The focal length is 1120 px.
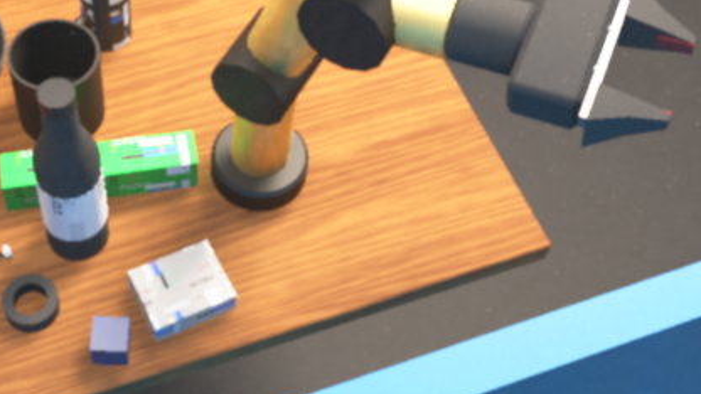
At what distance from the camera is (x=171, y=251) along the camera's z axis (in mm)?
1074

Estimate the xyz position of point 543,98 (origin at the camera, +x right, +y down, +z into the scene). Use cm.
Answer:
(12.9, -6.7, 76.6)

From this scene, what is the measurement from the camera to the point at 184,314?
3.321ft

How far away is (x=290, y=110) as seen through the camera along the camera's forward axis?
3.327ft

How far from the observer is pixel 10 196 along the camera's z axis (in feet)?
3.448

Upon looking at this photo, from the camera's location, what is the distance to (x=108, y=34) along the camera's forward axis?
1159 mm

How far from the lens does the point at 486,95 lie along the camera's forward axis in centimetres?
207.0

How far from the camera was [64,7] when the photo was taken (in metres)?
1.214

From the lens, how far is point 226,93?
97.4 cm

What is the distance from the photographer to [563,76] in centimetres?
76.7

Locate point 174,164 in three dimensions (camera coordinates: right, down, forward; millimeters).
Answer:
(-170, -32, 1074)
